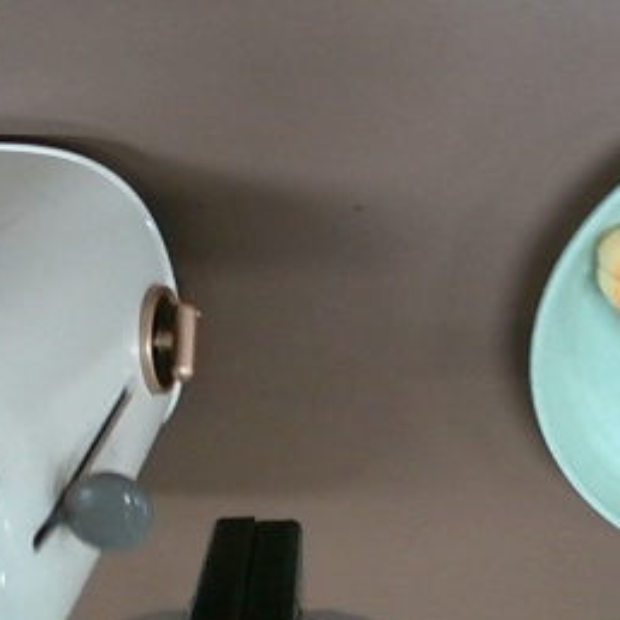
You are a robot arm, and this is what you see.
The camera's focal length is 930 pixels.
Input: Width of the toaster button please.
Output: Approximately 2.4 centimeters.
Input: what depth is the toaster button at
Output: The depth is 25.0 centimeters.
